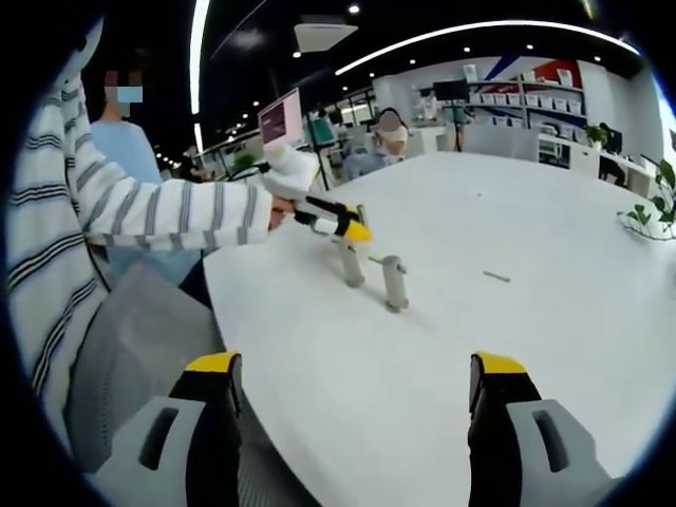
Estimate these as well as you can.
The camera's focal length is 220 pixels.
The Euclidean distance from the surface at column 413, row 402 to the surface at column 311, row 294 measures 20.1 cm.
Measured in 3D, the distance from the surface at column 295, row 85 to the surface at column 220, row 135 is 378.2 cm.
In this image, the depth of the surface at column 220, row 135 is roughly 411.0 cm.
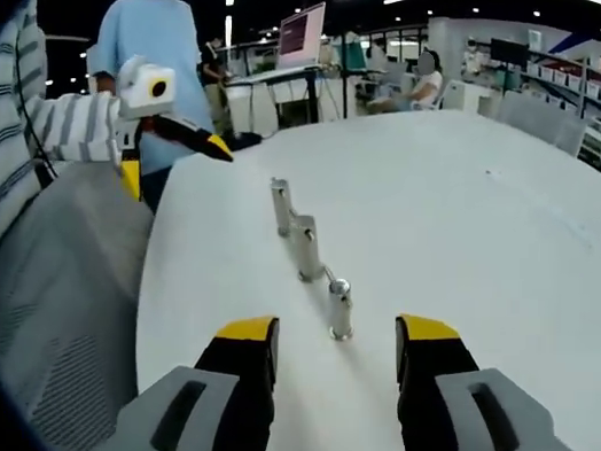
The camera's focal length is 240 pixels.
The Euclidean distance from the surface at column 195, row 259 to the surface at column 327, row 313 measures 16.9 cm.
Measured in 3D, the distance from the surface at column 423, row 16 to the surface at column 383, row 154 is 614.0 cm.
In this image, the depth of the surface at column 195, row 259 is roughly 27.1 cm.
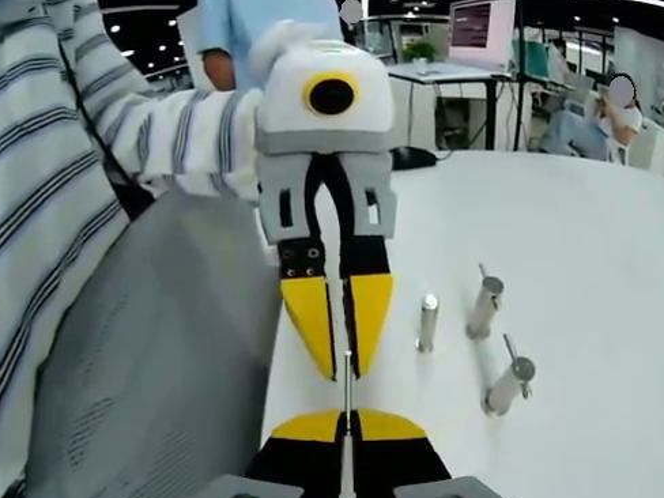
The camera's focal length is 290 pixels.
The Euclidean distance from the surface at column 580, row 210 to the surface at column 536, row 168 measures 15.9 cm.
Measured in 3D, the distance from the surface at column 199, row 298 to the surface at column 459, row 457 is 27.0 cm.
In this image, the depth of the surface at column 580, row 210 is roughly 35.5 cm.
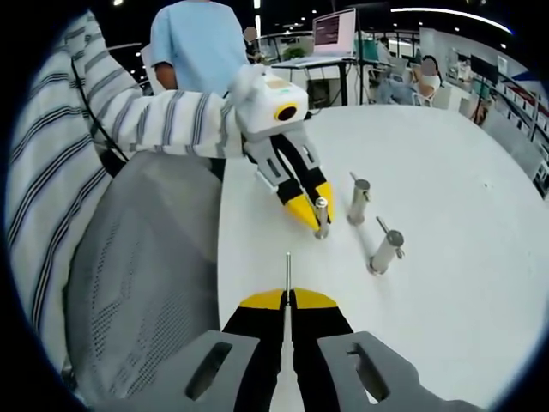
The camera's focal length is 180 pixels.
The Euclidean distance from the surface at column 255, row 119 to the surface at column 334, row 222 measures 16.7 cm.
Measured in 3D, the distance from the surface at column 210, row 196 to the surface at column 416, row 318 is 36.5 cm.
In this image, the depth of the surface at column 150, row 261 is roughly 17.2 cm.
